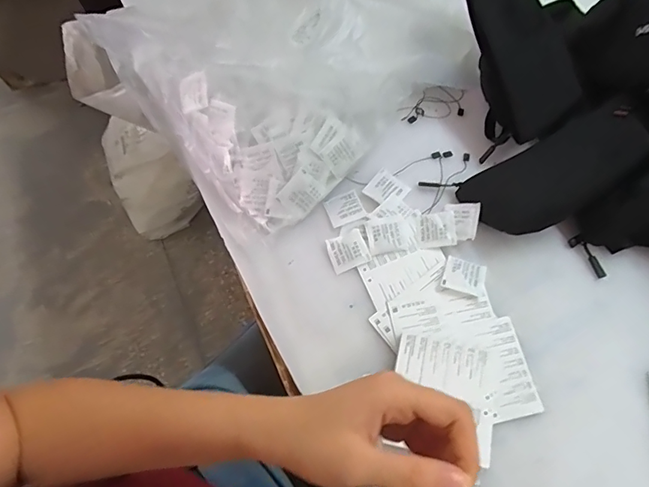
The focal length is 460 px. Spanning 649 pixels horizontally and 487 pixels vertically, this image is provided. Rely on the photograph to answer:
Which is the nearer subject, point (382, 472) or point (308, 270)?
point (382, 472)

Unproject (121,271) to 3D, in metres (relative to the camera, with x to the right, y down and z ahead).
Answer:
(-0.592, 0.082, 1.372)

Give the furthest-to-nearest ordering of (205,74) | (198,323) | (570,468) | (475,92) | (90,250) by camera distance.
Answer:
(90,250) > (198,323) > (475,92) > (205,74) > (570,468)

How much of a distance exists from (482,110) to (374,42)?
0.18 m

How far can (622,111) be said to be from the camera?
0.46 meters

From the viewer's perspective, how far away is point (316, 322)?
0.47m

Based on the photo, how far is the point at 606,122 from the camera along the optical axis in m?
0.46

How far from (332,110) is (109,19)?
32.7 cm

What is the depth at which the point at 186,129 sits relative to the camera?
21.23 inches

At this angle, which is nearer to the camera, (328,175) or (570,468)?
(570,468)

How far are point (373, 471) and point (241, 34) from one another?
0.47 m

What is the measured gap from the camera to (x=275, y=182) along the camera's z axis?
1.613ft

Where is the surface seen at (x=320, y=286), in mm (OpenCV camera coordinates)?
(-3, 45, 477)

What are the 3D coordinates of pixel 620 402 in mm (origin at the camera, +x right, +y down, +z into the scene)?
(271, 146, 403)

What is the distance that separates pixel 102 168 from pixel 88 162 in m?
0.07

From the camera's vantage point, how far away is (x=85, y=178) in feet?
5.09

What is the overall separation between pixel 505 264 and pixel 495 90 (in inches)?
8.25

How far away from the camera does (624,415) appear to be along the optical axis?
398mm

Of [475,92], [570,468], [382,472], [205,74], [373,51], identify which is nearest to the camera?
[382,472]

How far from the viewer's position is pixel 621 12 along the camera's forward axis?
1.543 feet

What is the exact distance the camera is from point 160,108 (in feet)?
1.85

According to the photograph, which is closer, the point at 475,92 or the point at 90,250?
the point at 475,92

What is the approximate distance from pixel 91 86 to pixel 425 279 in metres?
0.96
